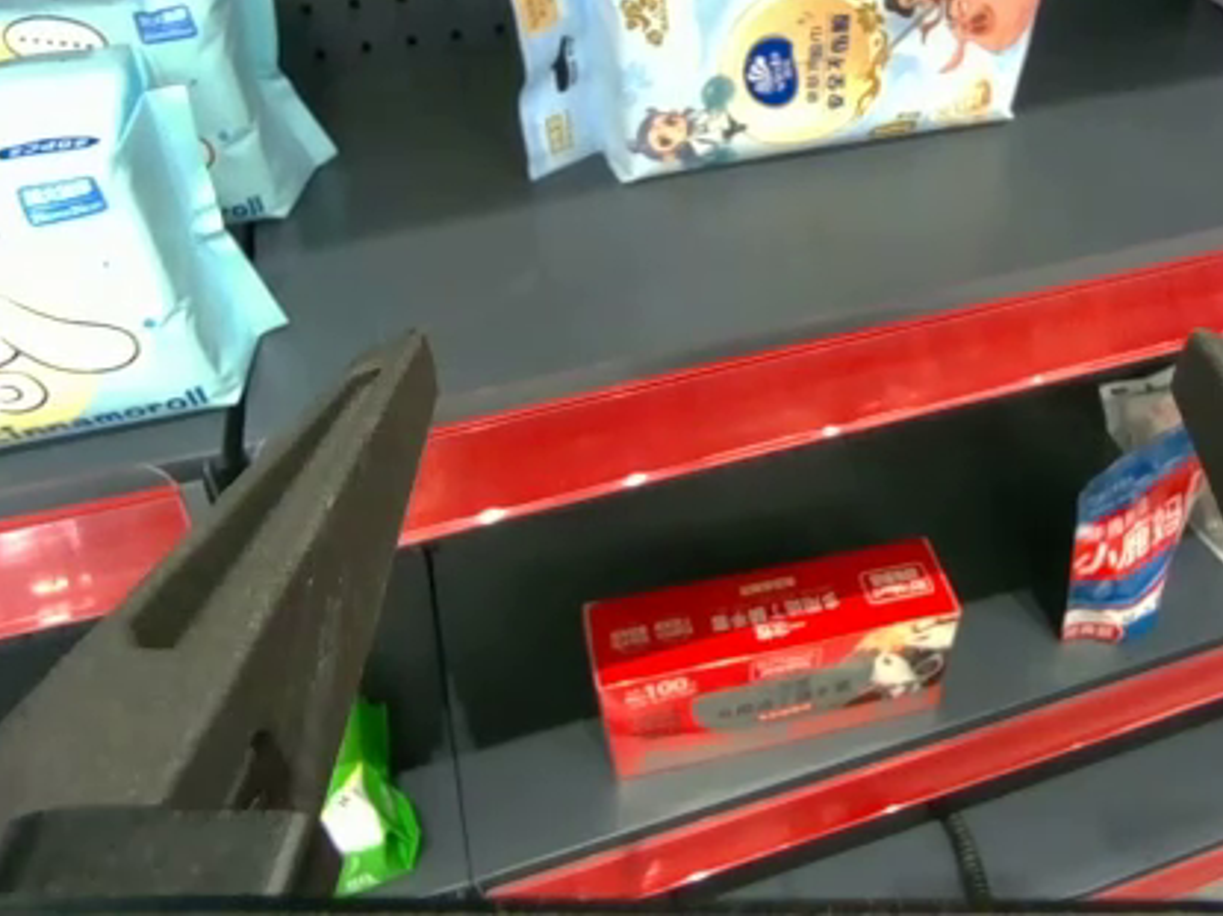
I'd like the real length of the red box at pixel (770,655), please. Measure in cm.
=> 23.4 cm
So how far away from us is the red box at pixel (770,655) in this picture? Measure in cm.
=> 61.4 cm
